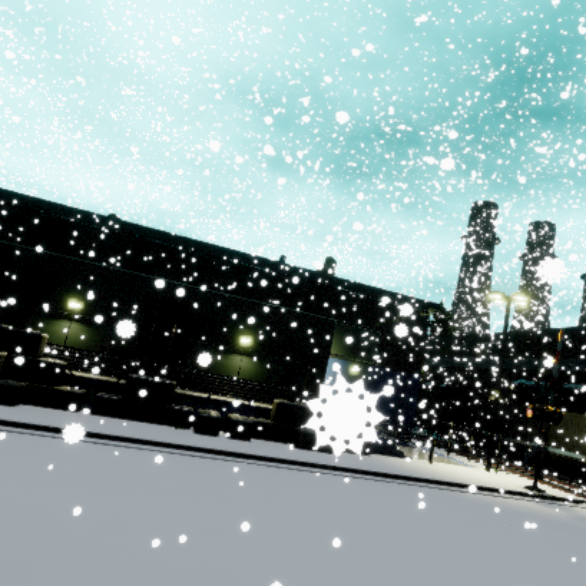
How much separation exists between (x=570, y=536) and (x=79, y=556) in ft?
46.5

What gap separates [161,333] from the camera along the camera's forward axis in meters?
22.8

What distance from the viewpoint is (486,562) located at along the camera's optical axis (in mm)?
9905

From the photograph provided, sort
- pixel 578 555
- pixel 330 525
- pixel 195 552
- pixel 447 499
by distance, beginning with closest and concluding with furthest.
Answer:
pixel 195 552 → pixel 330 525 → pixel 578 555 → pixel 447 499

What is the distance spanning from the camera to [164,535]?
8.60 meters

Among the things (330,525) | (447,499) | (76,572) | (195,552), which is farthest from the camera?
(447,499)

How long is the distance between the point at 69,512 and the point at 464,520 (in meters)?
10.8

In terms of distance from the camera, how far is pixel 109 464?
42.6 ft

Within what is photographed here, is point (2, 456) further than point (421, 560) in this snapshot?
Yes

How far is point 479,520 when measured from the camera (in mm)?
13675

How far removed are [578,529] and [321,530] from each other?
34.9 feet

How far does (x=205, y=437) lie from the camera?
18.7m

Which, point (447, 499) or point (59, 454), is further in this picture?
point (447, 499)

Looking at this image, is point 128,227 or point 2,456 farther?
point 128,227

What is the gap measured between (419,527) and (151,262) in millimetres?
24241

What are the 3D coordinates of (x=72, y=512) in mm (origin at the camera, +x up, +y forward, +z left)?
(-4192, 9039, 4127)

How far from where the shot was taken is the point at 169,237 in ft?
101

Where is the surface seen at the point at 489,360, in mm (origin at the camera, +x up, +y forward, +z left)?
(-6800, 43541, -19549)

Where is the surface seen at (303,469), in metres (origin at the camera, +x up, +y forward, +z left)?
(-6.52, 16.70, -0.44)

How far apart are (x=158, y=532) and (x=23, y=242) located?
85.8ft

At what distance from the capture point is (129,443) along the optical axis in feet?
52.3

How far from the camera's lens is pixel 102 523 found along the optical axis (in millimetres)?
8689

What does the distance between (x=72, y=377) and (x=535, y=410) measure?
68.8ft
